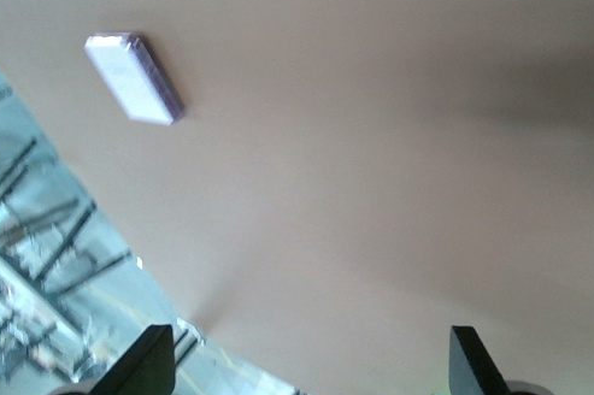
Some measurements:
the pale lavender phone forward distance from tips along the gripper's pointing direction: 26.7 cm
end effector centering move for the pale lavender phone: left 18.1 cm, up 11.4 cm
